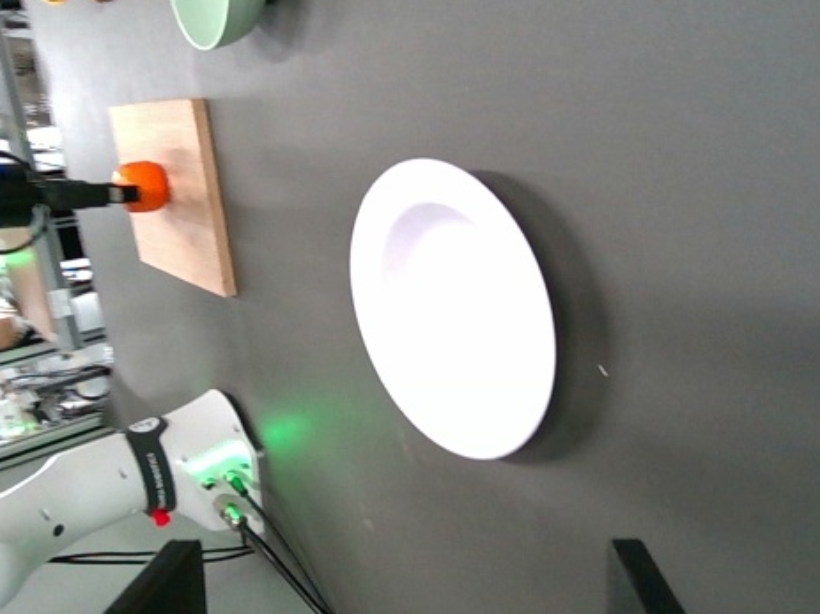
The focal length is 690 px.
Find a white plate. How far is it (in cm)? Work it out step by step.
Pixel: (445, 278)
Opposite edges: (404, 164), (502, 456)
Size in pixels = sqrt((502 - 404)**2 + (456 - 164)**2) = 308 px
Actual size ~ 21.3 cm
Depth = focal length * actual size / size in pixels = 690 * 21.3 / 308 = 47.7 cm
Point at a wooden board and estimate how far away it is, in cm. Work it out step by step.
Pixel: (181, 237)
Opposite edges: (157, 103), (186, 280)
Size in pixels = sqrt((186 - 157)**2 + (280 - 103)**2) = 179 px
Actual size ~ 23.3 cm
Depth = focal length * actual size / size in pixels = 690 * 23.3 / 179 = 89.8 cm
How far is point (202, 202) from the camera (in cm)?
83.2
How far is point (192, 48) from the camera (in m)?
0.771
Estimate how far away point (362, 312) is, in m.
0.567
